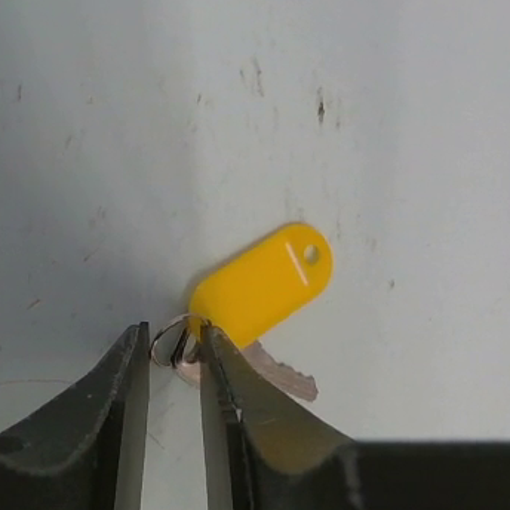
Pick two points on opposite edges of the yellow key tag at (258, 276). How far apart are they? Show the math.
True span: about 2.3 cm
Edges: (242, 253), (287, 316)
Span in the image = sqrt((287 - 242)^2 + (316 - 253)^2) = 77 px
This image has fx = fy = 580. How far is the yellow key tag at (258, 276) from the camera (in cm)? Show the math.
Depth = focal length * true span / span in the image = 580 * 2.3 / 77 = 17.3 cm
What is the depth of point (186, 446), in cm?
16.6
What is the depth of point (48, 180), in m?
0.14
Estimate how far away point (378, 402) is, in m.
0.19
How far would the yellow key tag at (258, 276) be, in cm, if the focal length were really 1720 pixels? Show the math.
Depth = focal length * true span / span in the image = 1720 * 2.3 / 77 = 51.4 cm
